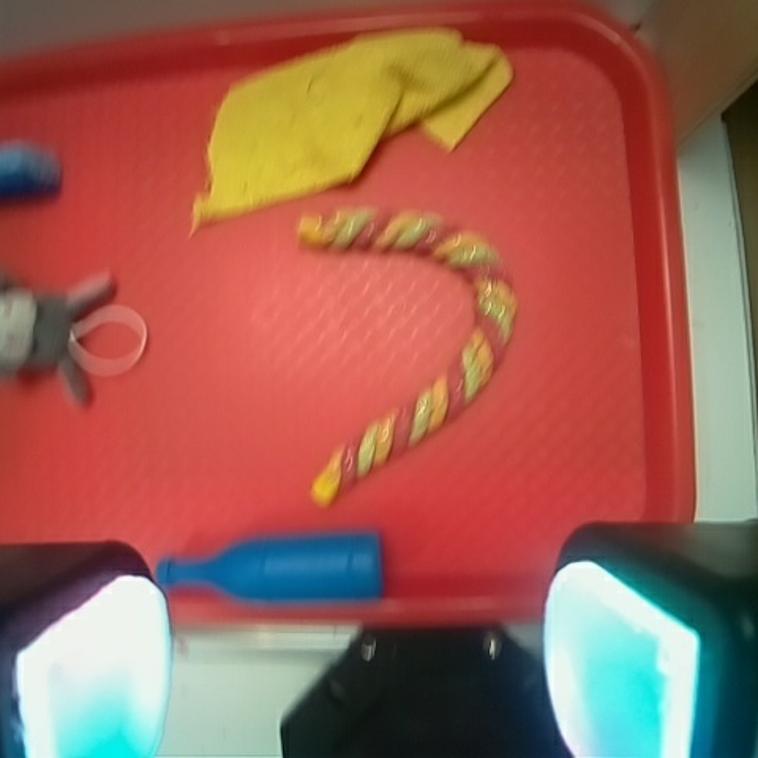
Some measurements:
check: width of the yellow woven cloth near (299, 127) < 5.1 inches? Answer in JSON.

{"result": true}

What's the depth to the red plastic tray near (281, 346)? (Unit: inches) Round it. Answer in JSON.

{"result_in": 11}

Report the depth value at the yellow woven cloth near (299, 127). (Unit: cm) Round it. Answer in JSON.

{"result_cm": 26}

